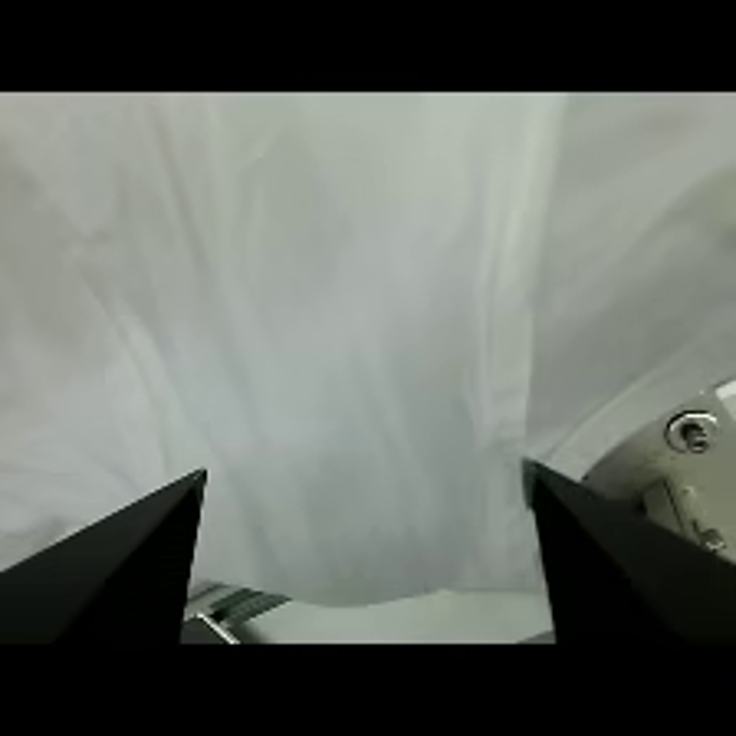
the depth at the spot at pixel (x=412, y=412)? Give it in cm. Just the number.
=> 33.7
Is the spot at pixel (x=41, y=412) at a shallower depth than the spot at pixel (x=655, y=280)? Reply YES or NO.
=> NO
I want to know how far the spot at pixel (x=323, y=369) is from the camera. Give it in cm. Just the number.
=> 33.2
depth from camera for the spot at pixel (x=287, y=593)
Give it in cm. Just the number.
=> 40.1
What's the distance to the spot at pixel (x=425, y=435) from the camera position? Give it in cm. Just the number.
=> 34.1
